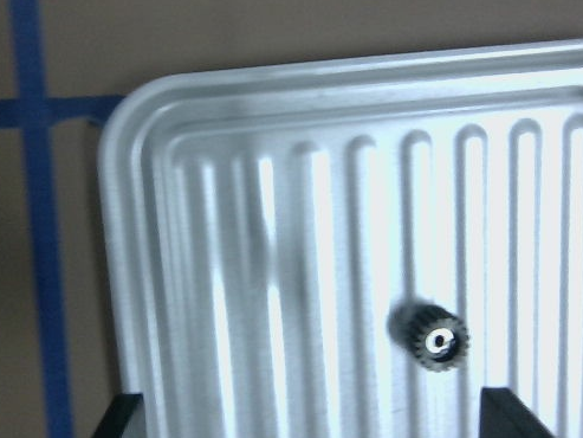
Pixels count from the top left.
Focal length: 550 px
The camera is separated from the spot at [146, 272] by 19.8 centimeters.
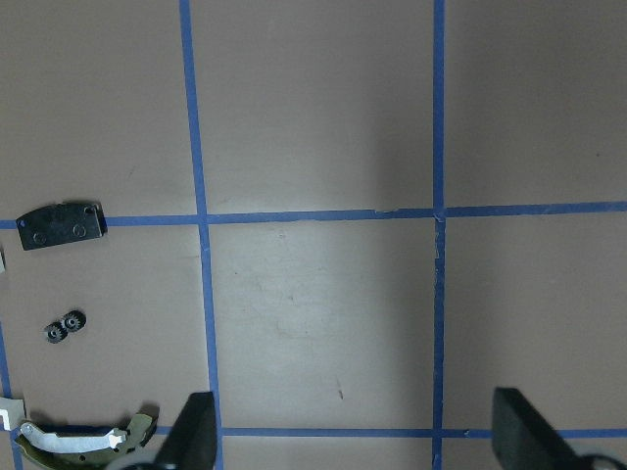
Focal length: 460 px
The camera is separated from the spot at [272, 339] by 49.1 centimeters.
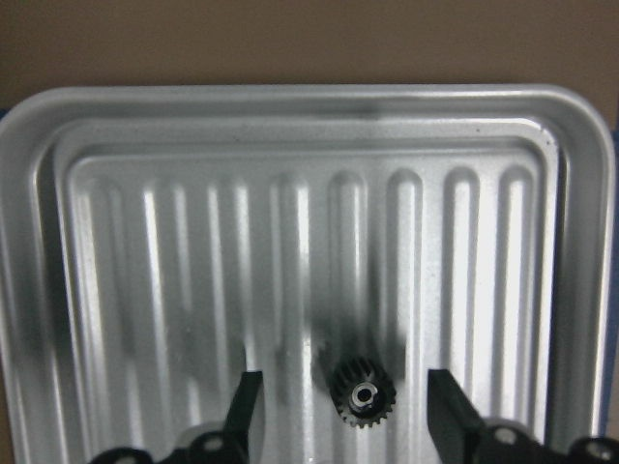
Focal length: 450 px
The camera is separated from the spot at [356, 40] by 15.0 centimeters.
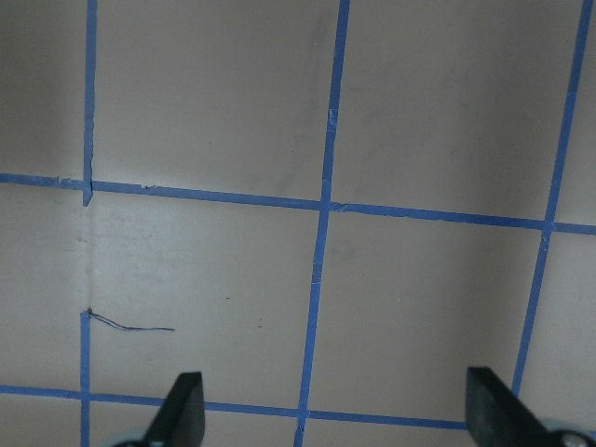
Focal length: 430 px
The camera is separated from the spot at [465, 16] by 41.8 centimeters.
